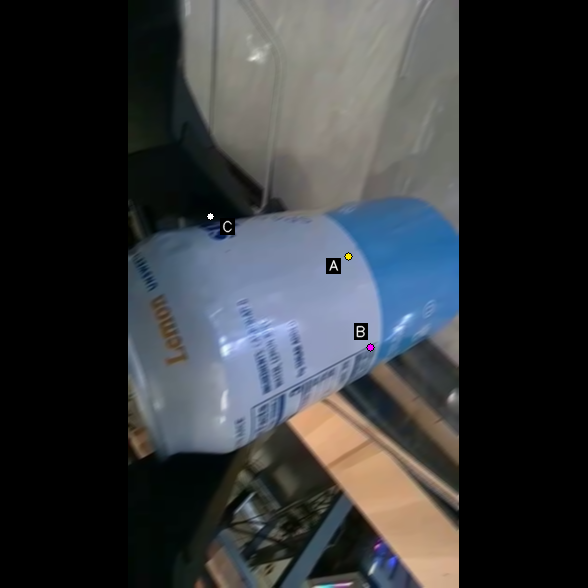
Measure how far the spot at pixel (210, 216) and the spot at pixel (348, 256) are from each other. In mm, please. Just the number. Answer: 45
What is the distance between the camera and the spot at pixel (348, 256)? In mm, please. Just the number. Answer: 87
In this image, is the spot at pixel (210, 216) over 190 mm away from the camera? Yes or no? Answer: no
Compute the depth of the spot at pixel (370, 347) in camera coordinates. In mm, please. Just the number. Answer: 91
